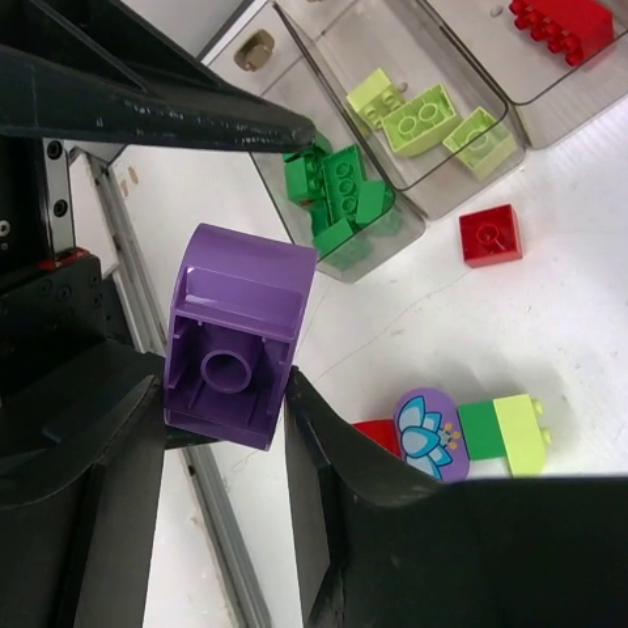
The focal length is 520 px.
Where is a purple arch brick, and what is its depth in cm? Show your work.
Position in the image: (233, 332)
Edge pixels: (207, 436), (255, 236)
Apparent span = sqrt((255 - 207)^2 + (436 - 236)^2) = 206 px
Physical span: about 5.6 cm
Depth = focal length * physical span / apparent span = 520 * 5.6 / 206 = 14.1 cm
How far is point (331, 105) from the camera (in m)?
0.442
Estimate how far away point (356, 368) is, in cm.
38.8
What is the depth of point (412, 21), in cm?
40.8
